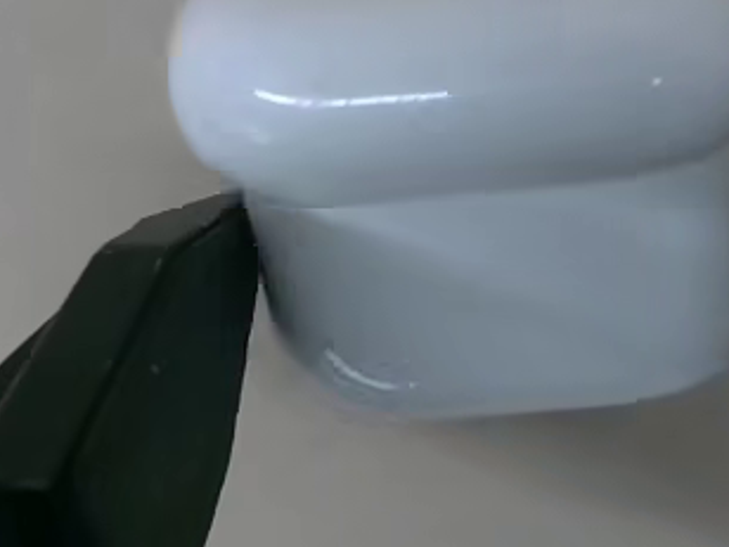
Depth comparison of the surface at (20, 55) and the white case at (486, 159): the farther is the surface at (20, 55).
